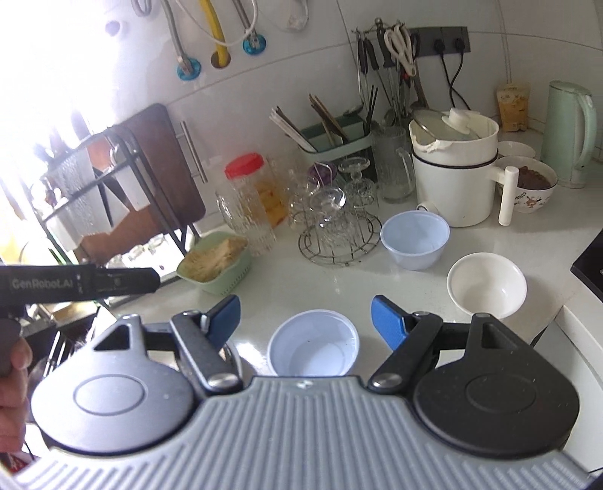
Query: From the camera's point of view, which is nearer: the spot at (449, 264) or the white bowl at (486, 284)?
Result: The white bowl at (486, 284) sits closer.
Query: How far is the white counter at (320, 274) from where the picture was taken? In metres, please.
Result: 0.486 metres from the camera.
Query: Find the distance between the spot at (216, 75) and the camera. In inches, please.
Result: Approximately 20.8 inches.
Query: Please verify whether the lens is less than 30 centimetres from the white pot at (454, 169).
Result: Nope.
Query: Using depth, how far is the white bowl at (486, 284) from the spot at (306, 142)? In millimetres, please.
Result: The distance is about 440 millimetres.
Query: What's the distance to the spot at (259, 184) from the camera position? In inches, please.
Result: Depth: 23.3 inches.
